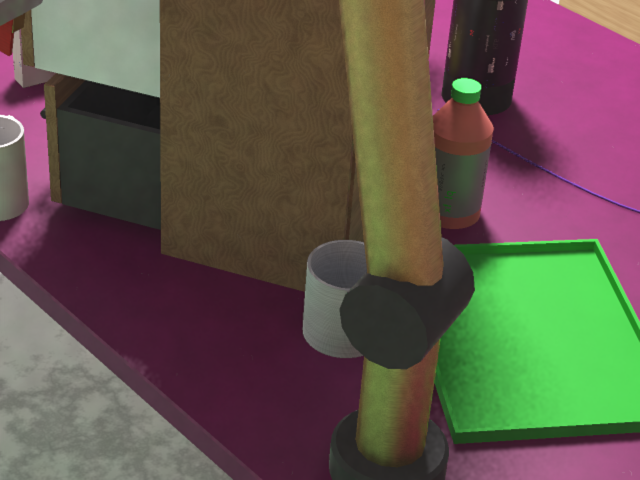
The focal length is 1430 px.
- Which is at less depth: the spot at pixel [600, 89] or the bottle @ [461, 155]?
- It's the bottle @ [461, 155].
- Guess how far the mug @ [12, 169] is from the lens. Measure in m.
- Roughly 1.49 metres from the viewpoint.
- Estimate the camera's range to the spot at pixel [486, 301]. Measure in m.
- Depth: 1.45 metres.
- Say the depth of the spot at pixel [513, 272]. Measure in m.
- Close to 1.50 metres.
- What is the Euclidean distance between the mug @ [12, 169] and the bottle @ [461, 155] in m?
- Somewhere around 0.47 metres.
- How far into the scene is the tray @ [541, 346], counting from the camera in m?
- Roughly 1.40 metres from the viewpoint.
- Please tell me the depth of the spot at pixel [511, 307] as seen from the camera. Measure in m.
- Estimated at 1.45 metres.
